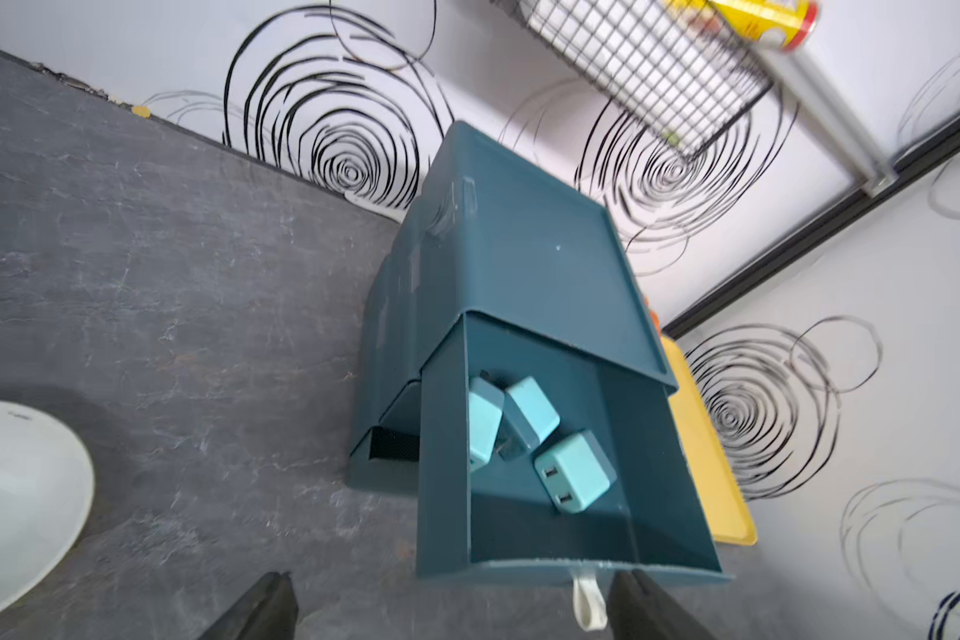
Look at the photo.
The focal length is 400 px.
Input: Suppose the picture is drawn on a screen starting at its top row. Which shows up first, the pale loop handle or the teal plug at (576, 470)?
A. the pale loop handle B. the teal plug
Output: B
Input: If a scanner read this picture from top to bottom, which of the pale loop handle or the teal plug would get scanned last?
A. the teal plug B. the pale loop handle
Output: B
